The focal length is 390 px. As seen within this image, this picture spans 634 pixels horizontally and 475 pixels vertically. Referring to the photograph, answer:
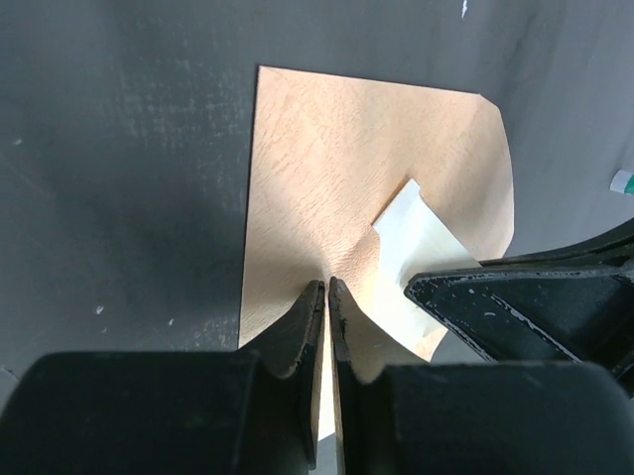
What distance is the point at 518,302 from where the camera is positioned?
16.1cm

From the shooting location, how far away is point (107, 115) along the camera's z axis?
0.277ft

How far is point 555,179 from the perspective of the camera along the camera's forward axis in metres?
0.26

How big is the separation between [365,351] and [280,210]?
60 mm

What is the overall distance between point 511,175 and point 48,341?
0.732 ft

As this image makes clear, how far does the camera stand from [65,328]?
0.320 ft

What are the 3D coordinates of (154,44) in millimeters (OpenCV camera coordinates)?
(-35, -42, 84)

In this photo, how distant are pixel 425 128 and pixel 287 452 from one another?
13.0 centimetres

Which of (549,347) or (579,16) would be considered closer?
(549,347)

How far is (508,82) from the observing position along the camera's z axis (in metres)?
0.18

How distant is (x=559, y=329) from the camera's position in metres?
0.16

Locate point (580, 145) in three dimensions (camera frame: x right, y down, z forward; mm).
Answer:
(186, -65, 267)

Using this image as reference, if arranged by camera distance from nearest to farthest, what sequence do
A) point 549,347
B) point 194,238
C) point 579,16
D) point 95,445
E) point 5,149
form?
point 95,445, point 5,149, point 194,238, point 549,347, point 579,16

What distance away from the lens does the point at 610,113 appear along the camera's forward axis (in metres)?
0.28

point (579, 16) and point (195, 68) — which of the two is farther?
point (579, 16)

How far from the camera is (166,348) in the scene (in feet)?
0.39

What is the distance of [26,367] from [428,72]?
0.15 metres

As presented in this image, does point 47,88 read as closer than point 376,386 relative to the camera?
No

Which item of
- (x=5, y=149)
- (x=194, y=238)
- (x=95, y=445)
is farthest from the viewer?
(x=194, y=238)

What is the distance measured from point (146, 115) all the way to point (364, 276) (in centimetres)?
10.9

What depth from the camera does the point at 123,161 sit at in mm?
90

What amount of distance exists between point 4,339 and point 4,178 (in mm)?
39

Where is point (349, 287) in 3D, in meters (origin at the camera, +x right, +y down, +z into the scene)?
(0.014, 0.021, 0.165)
